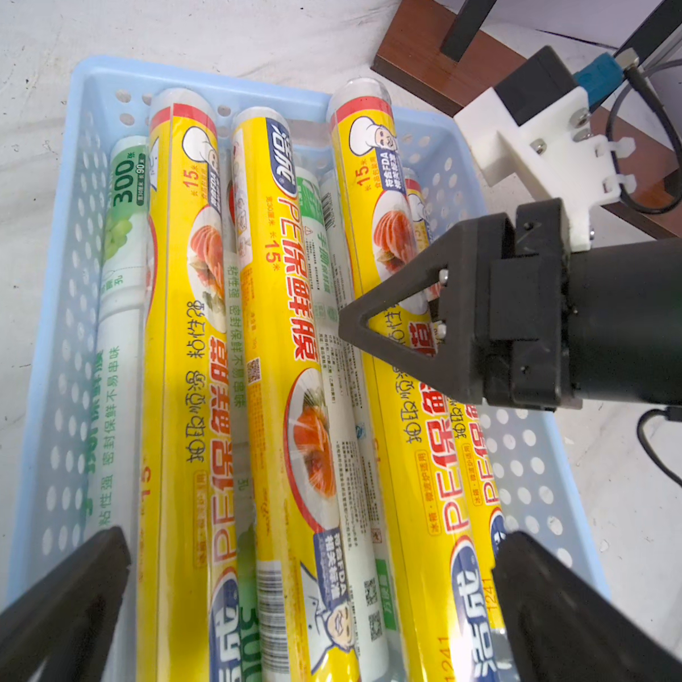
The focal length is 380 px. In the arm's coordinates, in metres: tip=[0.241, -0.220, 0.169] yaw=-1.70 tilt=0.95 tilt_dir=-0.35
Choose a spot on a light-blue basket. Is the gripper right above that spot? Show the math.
Light-blue basket: pixel (115, 86)
Where the gripper would land: (264, 544)
Error right in the image ≈ -0.103 m
Error up in the image ≈ 0.226 m
Image right, in the arm's axes = (cos(yaw), sin(yaw)) = (cos(-1.70), sin(-1.70)) = (-0.129, -0.992)
Image up, in the arm's axes = (-sin(yaw), cos(yaw)) = (0.992, -0.129)
Move = error right × image right + error up × image up = -0.103 × (-0.129, -0.992) + 0.226 × (0.992, -0.129) = (0.237, 0.073) m
New position = tip + move = (0.241, -0.220) + (0.237, 0.073) = (0.478, -0.147) m
Distance to move = √(0.237² + 0.073²) = 0.248 m
Lined up (within 0.02 m)? 0.248 ≥ 0.02, so no
